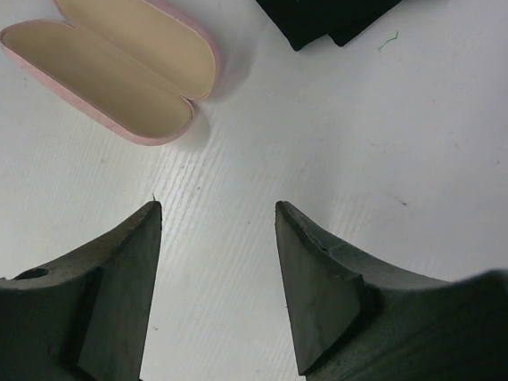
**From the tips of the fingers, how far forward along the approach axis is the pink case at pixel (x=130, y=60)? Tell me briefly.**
The pink case at pixel (x=130, y=60) is 16.0 cm ahead.

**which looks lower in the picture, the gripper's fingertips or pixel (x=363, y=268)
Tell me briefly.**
Pixel (x=363, y=268) is lower in the picture.

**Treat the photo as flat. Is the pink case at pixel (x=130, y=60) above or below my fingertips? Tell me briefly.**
In the photo, the pink case at pixel (x=130, y=60) is above the fingertips.

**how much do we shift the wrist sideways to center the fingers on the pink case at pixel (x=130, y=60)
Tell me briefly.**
Something like 7.1 cm left.

